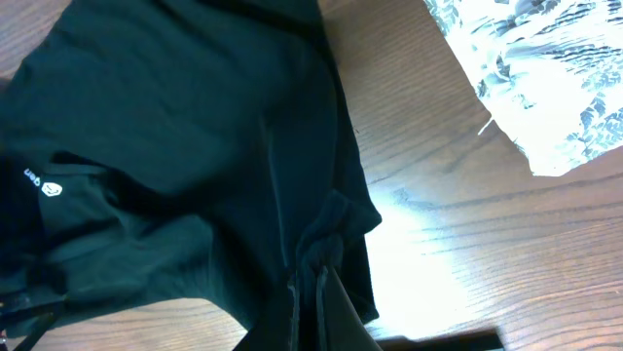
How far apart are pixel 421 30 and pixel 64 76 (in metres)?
0.358

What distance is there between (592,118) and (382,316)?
0.288 m

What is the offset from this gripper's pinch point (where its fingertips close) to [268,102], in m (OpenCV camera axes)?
(-0.039, -0.104, 0.212)

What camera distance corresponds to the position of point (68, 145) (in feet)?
1.165

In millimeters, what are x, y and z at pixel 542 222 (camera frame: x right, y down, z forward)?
(233, 49, 311)

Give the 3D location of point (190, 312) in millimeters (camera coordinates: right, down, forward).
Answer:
(-160, 187, 425)

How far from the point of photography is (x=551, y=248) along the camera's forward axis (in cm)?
31.8

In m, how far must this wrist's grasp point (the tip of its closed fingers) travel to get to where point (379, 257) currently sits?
0.276

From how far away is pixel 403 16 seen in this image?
0.270 metres

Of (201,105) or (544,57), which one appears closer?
(544,57)

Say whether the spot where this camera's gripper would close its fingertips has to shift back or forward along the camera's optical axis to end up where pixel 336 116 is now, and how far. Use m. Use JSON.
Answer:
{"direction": "forward", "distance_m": 0.194}

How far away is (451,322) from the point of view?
36.6 cm

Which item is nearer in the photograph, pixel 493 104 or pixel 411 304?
pixel 493 104

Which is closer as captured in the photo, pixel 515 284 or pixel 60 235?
pixel 515 284

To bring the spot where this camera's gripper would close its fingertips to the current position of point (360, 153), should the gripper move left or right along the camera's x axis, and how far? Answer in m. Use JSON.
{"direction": "right", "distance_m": 0.052}

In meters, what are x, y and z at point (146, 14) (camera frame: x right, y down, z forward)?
(-0.153, -0.151, 0.295)

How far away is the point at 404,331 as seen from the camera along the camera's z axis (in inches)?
14.96

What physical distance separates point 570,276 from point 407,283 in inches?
6.48

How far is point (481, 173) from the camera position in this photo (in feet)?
0.998

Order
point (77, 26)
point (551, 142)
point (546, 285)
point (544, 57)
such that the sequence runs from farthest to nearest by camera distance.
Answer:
point (546, 285)
point (77, 26)
point (551, 142)
point (544, 57)

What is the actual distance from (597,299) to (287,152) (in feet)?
1.174

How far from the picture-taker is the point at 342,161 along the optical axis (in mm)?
291

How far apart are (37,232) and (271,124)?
33.7cm

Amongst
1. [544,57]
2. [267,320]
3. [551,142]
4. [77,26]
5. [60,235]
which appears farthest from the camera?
[60,235]

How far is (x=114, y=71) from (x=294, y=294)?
342 millimetres

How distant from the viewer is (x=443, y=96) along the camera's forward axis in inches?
11.27

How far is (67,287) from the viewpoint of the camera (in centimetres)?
40.0
